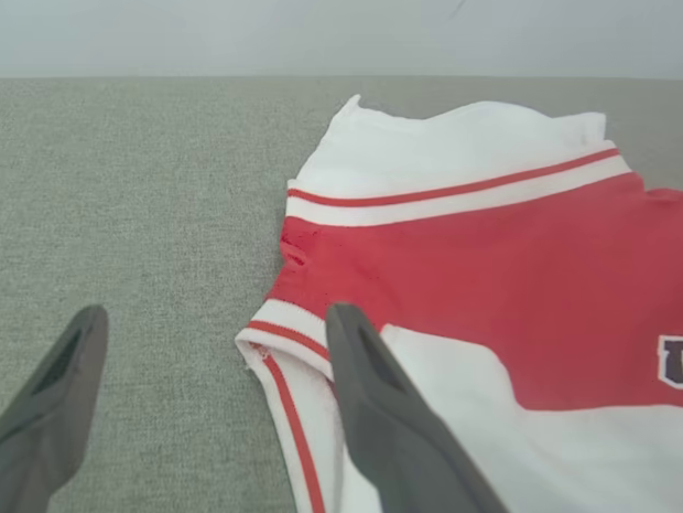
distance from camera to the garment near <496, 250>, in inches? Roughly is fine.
9 inches
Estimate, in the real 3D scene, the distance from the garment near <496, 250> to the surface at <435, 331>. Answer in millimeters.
54 millimeters
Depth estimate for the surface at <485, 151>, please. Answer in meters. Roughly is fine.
0.28 meters
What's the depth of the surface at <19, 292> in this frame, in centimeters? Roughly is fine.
18 centimeters
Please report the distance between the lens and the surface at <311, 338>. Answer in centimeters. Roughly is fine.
18 centimeters
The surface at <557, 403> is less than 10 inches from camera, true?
yes
